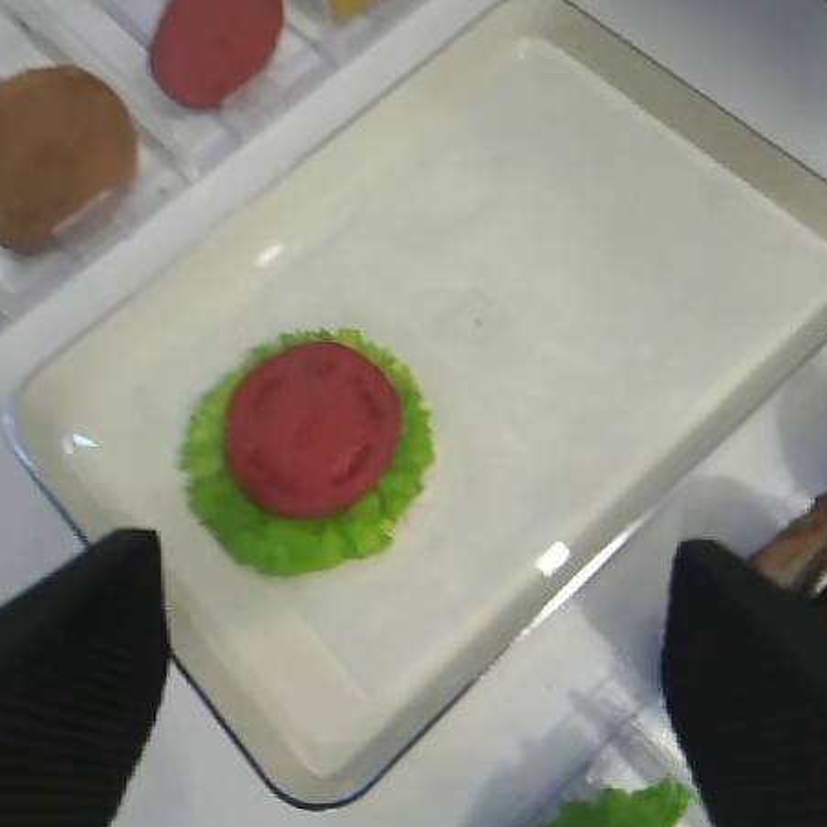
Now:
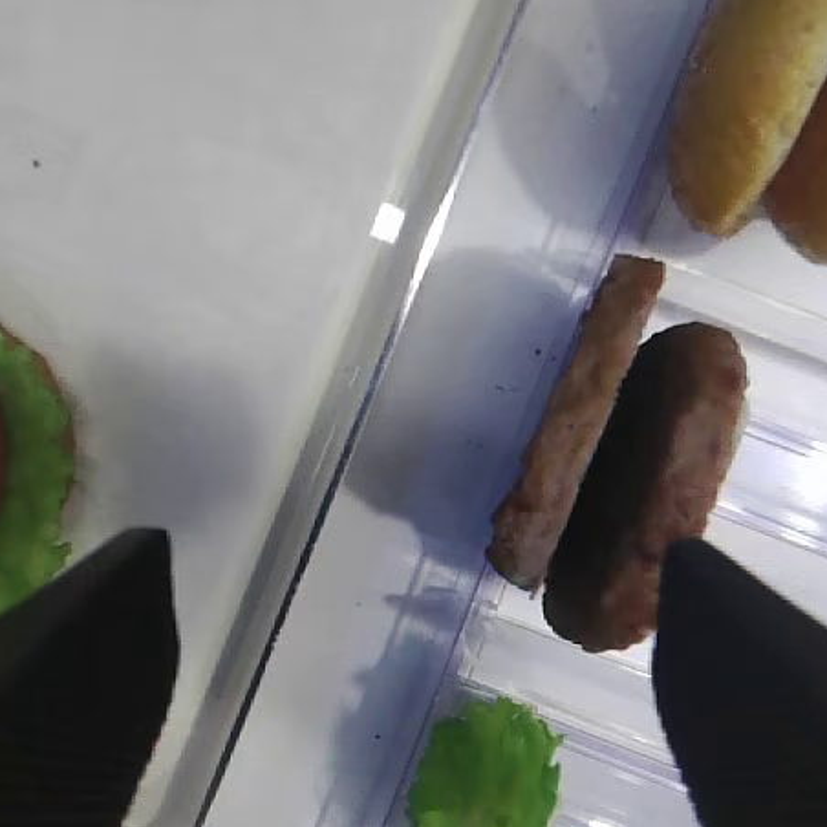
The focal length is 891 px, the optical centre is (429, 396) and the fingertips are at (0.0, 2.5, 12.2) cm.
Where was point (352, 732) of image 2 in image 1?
[501, 789]
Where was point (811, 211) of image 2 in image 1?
out of view
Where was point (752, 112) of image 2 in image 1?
out of view
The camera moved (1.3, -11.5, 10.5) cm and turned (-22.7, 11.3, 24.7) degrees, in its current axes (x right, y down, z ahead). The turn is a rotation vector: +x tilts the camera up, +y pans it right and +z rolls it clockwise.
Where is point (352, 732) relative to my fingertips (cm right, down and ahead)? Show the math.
Same point in image 1: (501, 789)
Lens distortion: small
Without the rotation = (501, 789) rotated by (22.7, -11.3, -24.7) degrees = (401, 397)
Parallax in y = 397 − 732 = -335 px
Pixels from centre = 397 − 396 = 1 px
Depth = (focal length × move down − pixels from centre × move ahead) / parallax = (891 × (-11.5) − 1 × 10.5) / (-335) = (-10246.5 − 10.5) / (-335) = -10257 / (-335) = 30.6 cm
Right of the camera = (x − centre x) × depth / focal length = (352 − 429) × 30.6 / 891 = -2.6 cm
Down from the camera = (y − centre y) × depth / focal length = (732 − 396) × 30.6 / 891 = 11.5 cm
Offset = (right, down, depth) − fingertips = (-2.6, 11.5, 30.6) − (0.0, 2.5, 12.2) = (-2.6, 9.0, 18.4) cm
Between the fingers? no
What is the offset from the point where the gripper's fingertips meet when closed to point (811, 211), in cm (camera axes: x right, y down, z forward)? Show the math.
Same point in image 1: out of view, so can't triangulate
Estimated depth ≈ 22.7 cm
Right of the camera = (x − centre x) × depth / focal length = (811 − 429) × 22.7 / 891 = 9.7 cm
Down from the camera = (y − centre y) × depth / focal length = (211 − 396) × 22.7 / 891 = -4.7 cm
Offset = (right, down, depth) − fingertips = (9.7, -4.7, 22.7) − (0.0, 2.5, 12.2) = (9.7, -7.2, 10.5) cm
Between the fingers? no
